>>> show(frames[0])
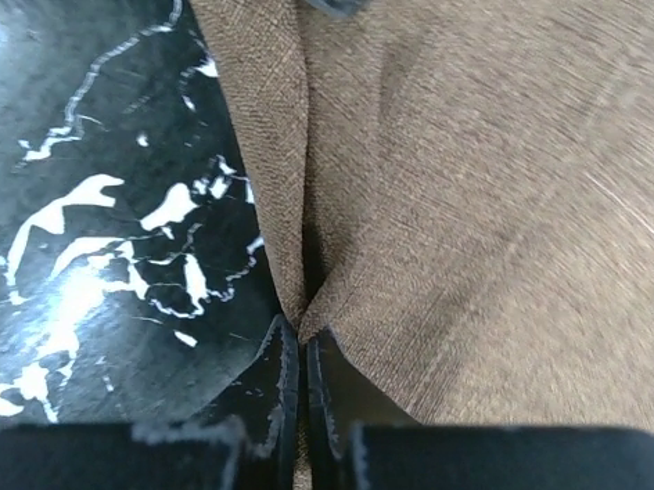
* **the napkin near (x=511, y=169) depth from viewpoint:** 152 mm
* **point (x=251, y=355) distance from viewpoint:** 151 mm
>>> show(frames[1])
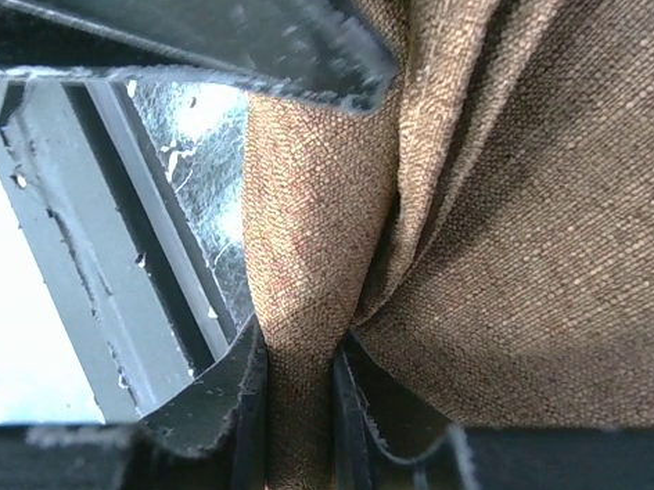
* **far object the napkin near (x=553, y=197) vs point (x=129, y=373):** point (x=129, y=373)
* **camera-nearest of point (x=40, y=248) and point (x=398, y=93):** point (x=398, y=93)
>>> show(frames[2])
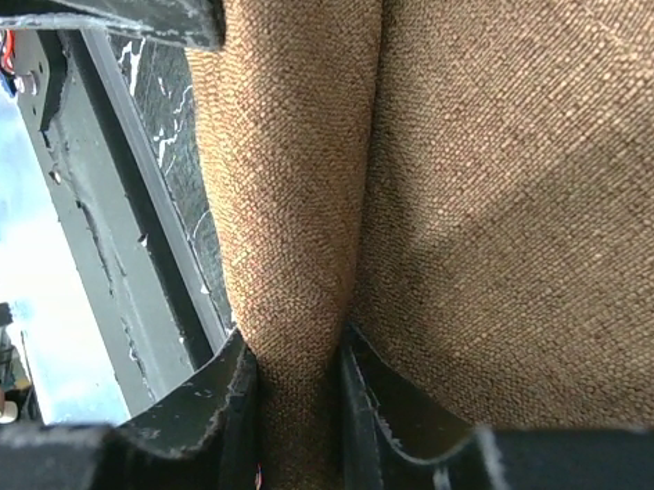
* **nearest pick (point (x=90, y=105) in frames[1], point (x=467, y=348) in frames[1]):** point (x=467, y=348) in frames[1]
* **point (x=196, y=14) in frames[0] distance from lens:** 124 mm
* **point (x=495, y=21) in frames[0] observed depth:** 140 mm
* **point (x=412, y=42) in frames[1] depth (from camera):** 100 mm
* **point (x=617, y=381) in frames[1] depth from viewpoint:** 102 mm
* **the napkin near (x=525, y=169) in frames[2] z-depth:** 96 mm
